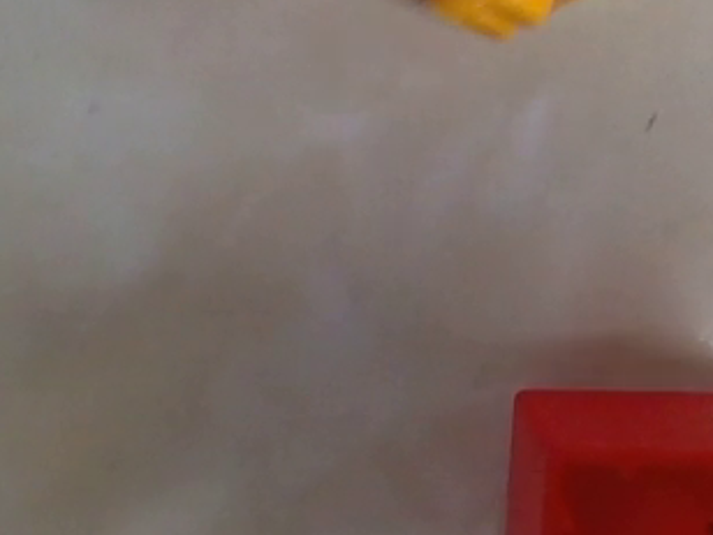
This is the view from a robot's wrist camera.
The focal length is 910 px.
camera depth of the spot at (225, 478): 0.108 metres
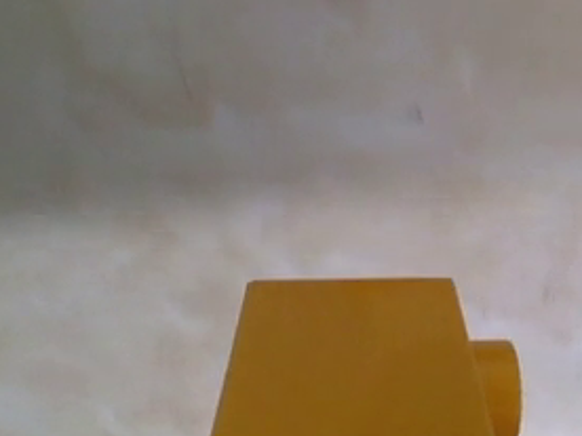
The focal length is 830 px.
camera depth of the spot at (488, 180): 0.198 metres
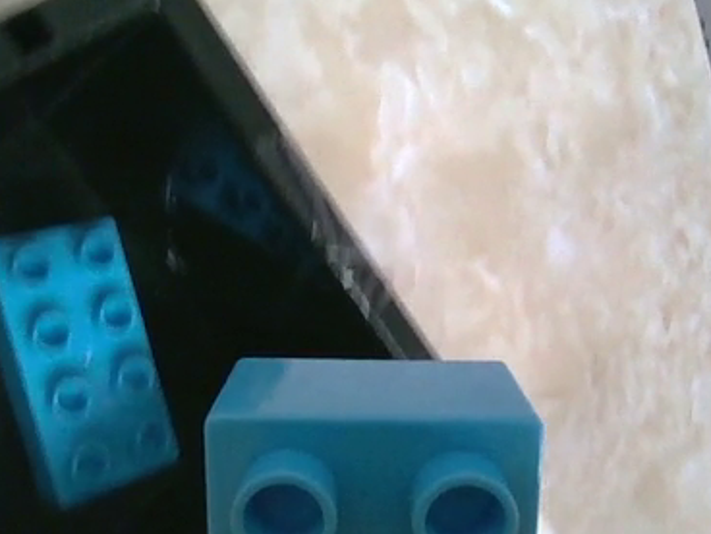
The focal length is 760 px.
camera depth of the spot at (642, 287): 0.378 metres
